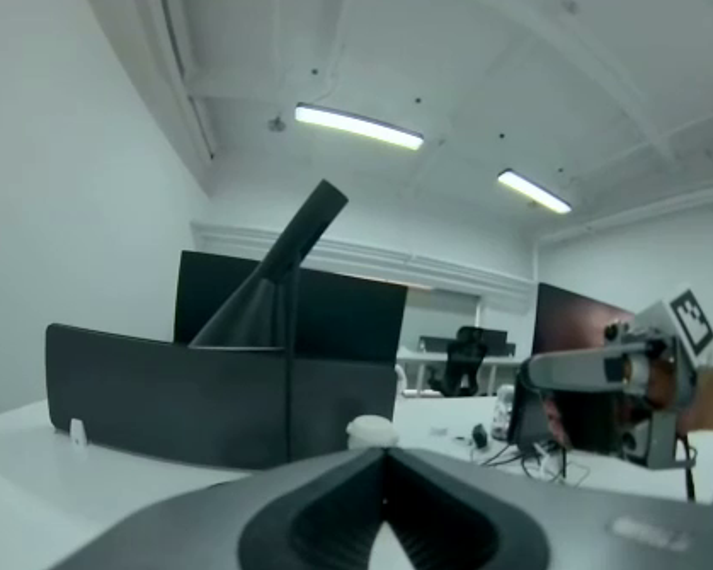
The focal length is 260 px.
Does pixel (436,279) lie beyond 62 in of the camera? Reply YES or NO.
YES.
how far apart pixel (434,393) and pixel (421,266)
1776 mm.
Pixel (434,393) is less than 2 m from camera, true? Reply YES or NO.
NO.
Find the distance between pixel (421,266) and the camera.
3599 mm.
